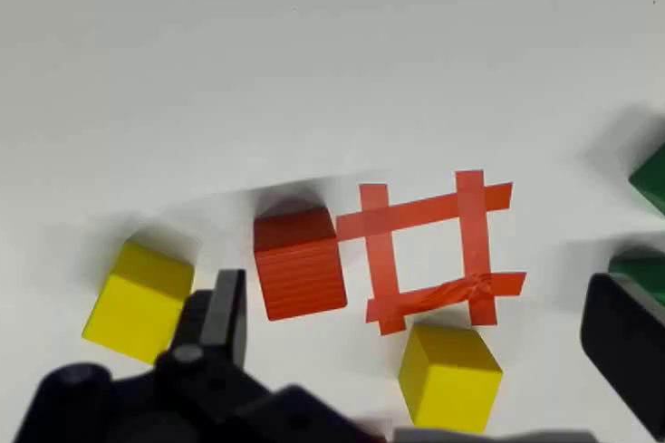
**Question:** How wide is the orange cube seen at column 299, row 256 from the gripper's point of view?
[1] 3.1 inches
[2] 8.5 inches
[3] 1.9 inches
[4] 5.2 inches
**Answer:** 3

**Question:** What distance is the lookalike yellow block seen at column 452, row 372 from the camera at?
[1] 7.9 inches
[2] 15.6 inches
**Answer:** 2

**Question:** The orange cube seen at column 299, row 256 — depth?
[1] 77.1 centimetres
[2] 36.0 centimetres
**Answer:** 2

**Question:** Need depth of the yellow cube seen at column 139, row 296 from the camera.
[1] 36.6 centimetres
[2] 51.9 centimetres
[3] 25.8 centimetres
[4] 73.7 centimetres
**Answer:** 1

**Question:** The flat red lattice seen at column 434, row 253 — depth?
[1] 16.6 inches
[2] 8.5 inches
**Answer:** 1

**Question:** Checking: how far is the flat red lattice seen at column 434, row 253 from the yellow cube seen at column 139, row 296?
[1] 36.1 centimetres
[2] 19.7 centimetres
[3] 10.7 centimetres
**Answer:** 2

